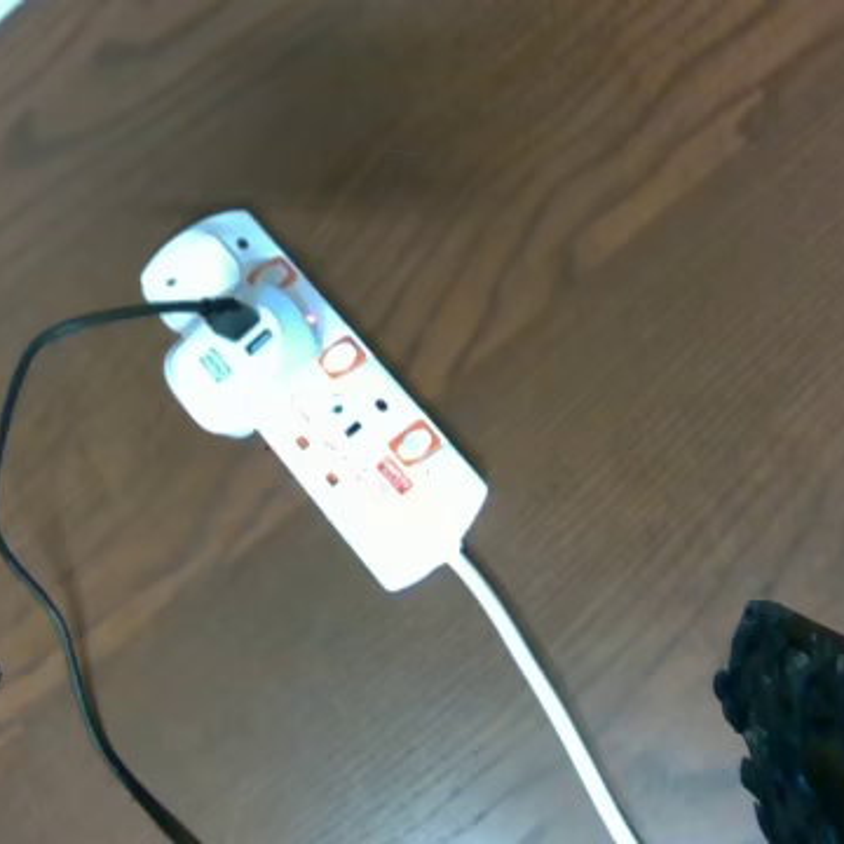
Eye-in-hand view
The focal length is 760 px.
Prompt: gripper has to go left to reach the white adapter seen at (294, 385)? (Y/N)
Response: Y

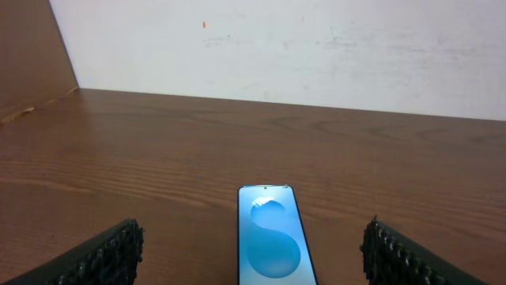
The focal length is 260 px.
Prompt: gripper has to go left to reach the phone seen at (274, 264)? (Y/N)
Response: N

